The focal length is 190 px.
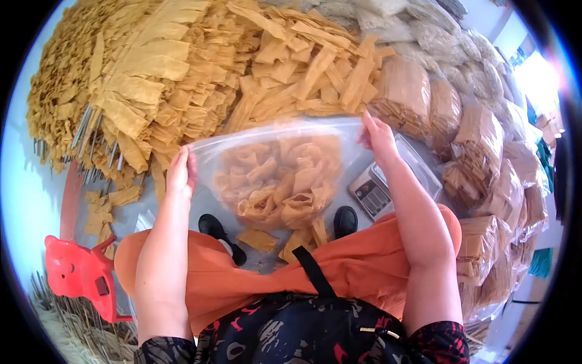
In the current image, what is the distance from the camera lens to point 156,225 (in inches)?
10.88

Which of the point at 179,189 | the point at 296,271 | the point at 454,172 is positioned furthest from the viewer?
the point at 454,172

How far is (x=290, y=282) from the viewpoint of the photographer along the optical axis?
33.7 cm

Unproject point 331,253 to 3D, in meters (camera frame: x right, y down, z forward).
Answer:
(0.106, 0.169, 0.391)

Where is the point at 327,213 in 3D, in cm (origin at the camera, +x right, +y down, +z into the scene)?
(17.5, 14.1, 74.6)

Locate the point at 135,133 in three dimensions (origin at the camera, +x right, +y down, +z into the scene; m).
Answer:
(-0.498, -0.152, 0.457)

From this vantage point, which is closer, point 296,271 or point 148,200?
point 296,271

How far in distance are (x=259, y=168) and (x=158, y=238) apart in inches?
10.14

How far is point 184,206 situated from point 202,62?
55.5 cm

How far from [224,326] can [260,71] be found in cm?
94.2

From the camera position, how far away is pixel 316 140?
40.6 centimetres

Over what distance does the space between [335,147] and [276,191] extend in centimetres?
15.8

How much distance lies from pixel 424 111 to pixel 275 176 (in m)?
0.75

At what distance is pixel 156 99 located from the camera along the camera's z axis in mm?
470

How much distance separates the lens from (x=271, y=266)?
0.67 meters

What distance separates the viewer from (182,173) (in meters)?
0.35

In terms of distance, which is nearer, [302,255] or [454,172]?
[302,255]

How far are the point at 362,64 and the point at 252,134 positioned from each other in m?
0.76

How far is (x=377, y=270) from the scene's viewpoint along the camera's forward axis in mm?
299

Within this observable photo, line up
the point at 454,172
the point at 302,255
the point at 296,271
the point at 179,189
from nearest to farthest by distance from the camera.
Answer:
the point at 179,189, the point at 296,271, the point at 302,255, the point at 454,172

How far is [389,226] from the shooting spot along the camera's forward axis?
1.172 ft

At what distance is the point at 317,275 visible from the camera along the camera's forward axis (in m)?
0.36

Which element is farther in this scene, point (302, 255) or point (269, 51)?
point (269, 51)
